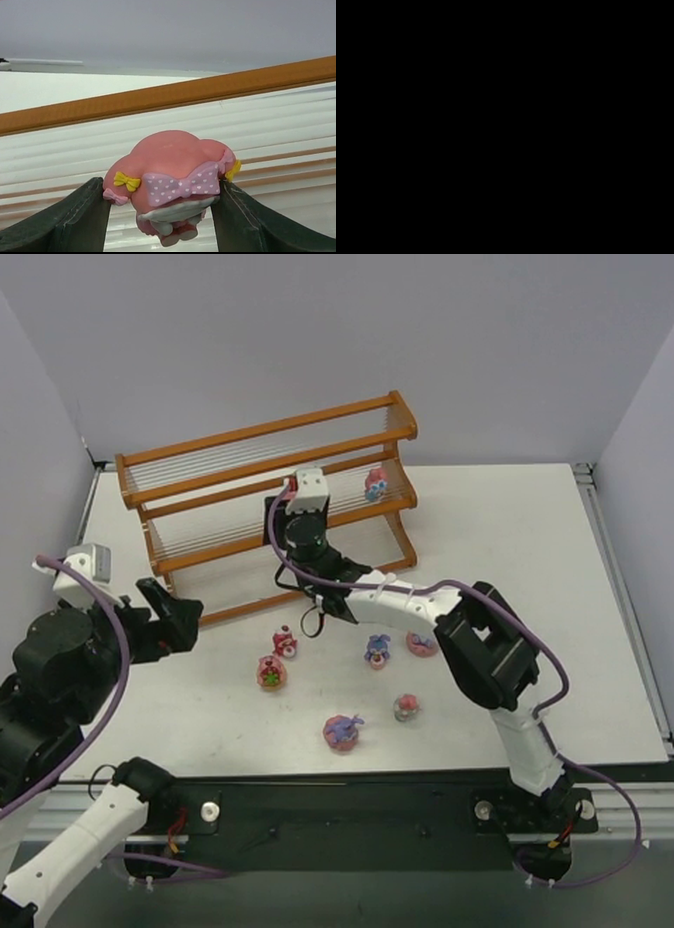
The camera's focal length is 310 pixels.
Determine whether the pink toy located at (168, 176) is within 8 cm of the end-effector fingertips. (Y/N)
Y.

